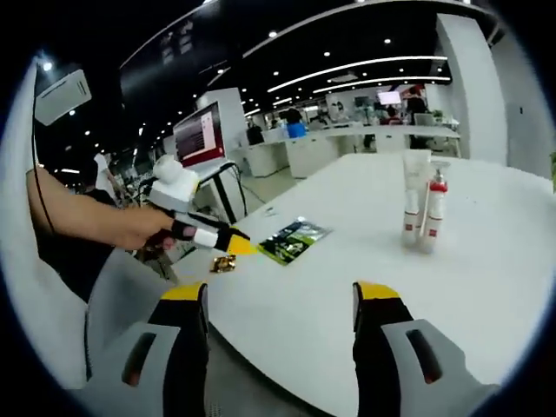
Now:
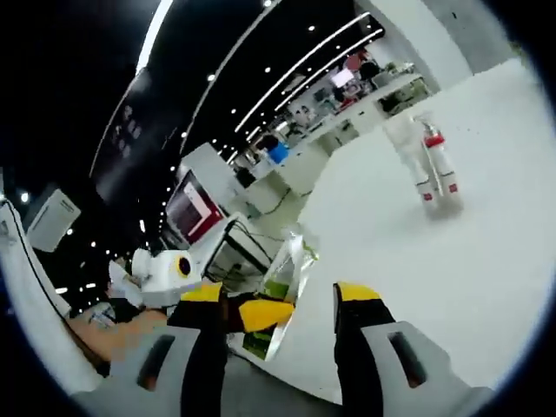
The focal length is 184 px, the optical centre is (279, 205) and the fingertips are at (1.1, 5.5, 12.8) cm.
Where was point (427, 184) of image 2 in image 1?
[414, 217]
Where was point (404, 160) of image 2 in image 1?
[406, 188]
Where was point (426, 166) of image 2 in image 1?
[421, 203]
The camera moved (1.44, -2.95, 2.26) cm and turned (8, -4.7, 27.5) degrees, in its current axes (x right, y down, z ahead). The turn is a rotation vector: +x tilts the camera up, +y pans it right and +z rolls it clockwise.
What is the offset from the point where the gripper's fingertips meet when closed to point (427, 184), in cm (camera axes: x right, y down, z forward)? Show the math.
Same point in image 1: (414, 217)
Lens distortion: too large to triangulate
Depth ≈ 21.6 cm
Right of the camera ≈ 23.0 cm
Down from the camera ≈ -3.2 cm
From the fingertips = (right, down, depth) − fingertips = (23.0, -3.2, 21.6) − (1.1, 5.5, 12.8) = (21.9, -8.7, 8.8) cm
Between the fingers? no
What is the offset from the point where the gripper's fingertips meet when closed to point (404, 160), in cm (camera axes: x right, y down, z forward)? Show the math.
Same point in image 1: (406, 188)
Lens distortion: too large to triangulate
Depth ≈ 24.8 cm
Right of the camera ≈ 20.7 cm
Down from the camera ≈ -7.5 cm
From the fingertips = (right, down, depth) − fingertips = (20.7, -7.5, 24.8) − (1.1, 5.5, 12.8) = (19.6, -13.0, 12.0) cm
Between the fingers? no
